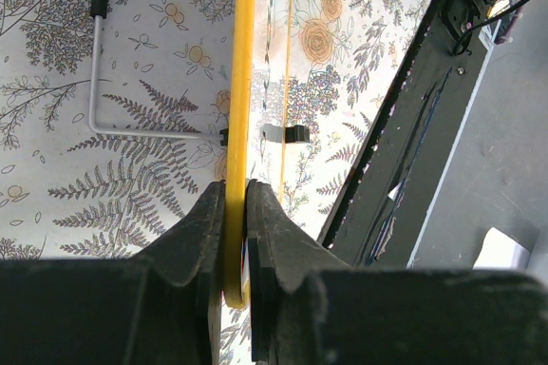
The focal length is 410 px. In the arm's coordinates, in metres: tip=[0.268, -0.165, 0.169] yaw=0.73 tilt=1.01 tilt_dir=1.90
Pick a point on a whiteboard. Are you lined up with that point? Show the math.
Whiteboard: at (242, 42)
Going straight down, the gripper lands at: (120, 172)
Error right in the picture ≈ -0.014 m, ignoring height (the point only appears right of the landing spot because of the viewpoint)
Error up in the picture ≈ 0.047 m
Picture right, in the arm's axes = (cos(yaw), sin(yaw)) = (cos(0.73), sin(0.73)) = (0.745, 0.667)
Picture up, in the arm's axes = (-sin(yaw), cos(yaw)) = (-0.667, 0.745)
Move = error right × picture right + error up × picture up = -0.014 × (0.745, 0.667) + 0.047 × (-0.667, 0.745) = (-0.042, 0.026) m
Target = tip + move = (0.268, -0.165) + (-0.042, 0.026) = (0.226, -0.139) m
Distance to move = √((-0.042)² + 0.026²) = 0.049 m
Lined up (within 0.02 m)? 0.049 ≥ 0.02, so no
